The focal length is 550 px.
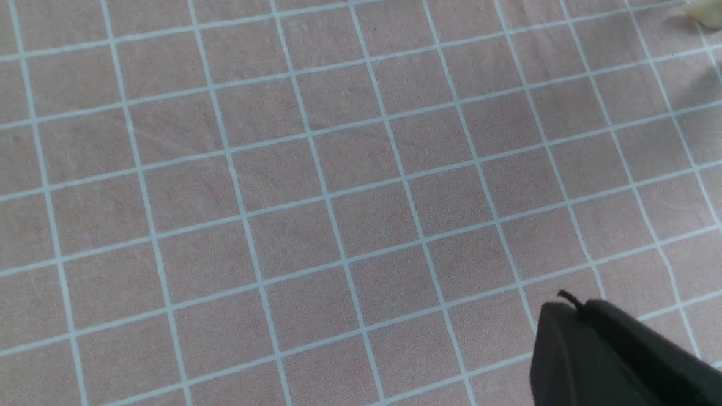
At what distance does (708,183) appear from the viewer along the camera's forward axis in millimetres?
371

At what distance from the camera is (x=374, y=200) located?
1.060 ft

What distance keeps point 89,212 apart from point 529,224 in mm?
250

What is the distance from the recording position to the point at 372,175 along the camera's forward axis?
0.327 m

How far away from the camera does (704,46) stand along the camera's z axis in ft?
1.316

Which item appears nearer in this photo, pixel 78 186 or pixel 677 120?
pixel 78 186

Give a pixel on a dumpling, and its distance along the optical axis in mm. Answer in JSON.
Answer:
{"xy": [714, 8], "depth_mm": 413}

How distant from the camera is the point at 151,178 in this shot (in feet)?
0.994

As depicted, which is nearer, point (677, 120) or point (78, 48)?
point (78, 48)

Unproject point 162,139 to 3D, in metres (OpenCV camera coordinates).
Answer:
(-0.111, -0.035, 0.310)

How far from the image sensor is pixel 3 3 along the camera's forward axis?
31.3 centimetres

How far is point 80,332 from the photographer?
27.7 centimetres

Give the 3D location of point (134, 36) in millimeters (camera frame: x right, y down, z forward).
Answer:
(-131, -97, 322)

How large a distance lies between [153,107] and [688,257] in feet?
1.112

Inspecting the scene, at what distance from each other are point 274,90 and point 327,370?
16.4cm

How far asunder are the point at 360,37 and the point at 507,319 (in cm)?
19.4

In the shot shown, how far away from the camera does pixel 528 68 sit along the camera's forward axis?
367mm
